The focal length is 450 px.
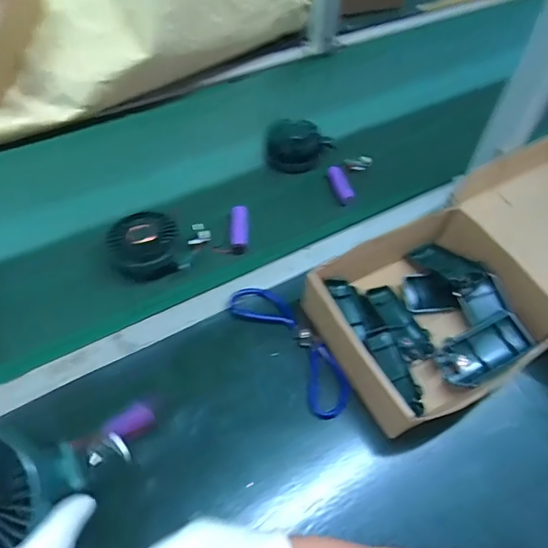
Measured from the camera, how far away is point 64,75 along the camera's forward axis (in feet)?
2.308

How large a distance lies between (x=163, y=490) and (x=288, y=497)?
0.114 m

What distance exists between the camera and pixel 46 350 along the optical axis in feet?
2.002

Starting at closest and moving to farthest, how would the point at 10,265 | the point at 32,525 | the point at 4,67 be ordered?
the point at 32,525, the point at 10,265, the point at 4,67

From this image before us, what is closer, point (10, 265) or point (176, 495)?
point (176, 495)

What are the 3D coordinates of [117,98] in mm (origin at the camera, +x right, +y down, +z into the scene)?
(-247, -277, 721)

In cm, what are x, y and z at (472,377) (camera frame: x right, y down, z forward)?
(20.0, 10.4, 45.3)

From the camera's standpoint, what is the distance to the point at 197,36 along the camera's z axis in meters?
0.738

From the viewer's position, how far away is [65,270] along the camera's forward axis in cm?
62.4

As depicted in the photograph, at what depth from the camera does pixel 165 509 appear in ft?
1.339

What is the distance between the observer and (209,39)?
740mm

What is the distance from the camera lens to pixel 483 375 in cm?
45.5

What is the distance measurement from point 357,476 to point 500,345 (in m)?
0.197

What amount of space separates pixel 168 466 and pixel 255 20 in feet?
2.341

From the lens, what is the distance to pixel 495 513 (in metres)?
0.431

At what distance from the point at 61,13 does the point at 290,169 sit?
44.9cm

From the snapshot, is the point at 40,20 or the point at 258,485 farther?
the point at 40,20

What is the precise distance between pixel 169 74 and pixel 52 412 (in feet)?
1.796

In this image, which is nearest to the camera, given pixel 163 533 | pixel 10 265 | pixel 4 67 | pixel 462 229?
pixel 163 533

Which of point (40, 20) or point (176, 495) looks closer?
point (176, 495)

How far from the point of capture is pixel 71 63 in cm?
70.3

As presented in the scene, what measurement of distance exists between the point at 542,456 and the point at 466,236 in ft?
0.778

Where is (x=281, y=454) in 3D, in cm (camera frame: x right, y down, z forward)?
(0.7, 17.1, 43.2)
